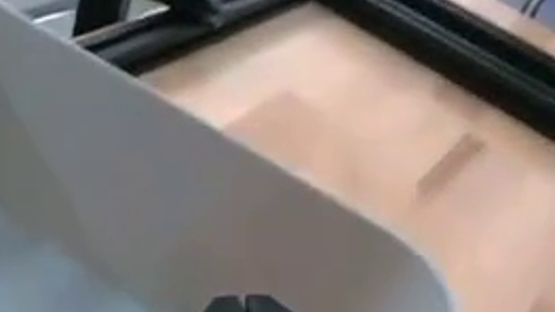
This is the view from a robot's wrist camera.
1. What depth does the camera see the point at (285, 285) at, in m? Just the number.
0.206
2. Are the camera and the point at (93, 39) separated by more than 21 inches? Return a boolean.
false
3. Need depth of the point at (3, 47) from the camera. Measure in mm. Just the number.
217
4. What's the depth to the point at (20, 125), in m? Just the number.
0.228
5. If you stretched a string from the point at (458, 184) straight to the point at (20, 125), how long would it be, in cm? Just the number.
23.4
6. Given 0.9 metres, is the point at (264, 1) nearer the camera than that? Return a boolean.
true
